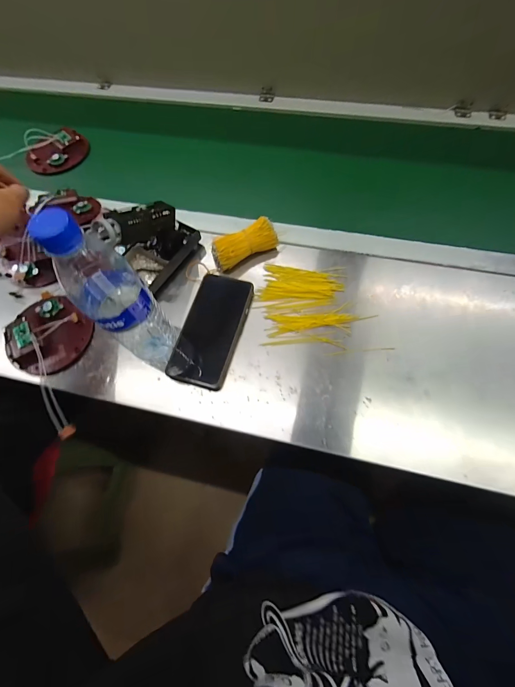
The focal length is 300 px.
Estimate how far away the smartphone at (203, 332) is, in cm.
42.0
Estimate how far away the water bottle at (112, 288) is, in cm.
32.4
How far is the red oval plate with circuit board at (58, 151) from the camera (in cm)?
59.0
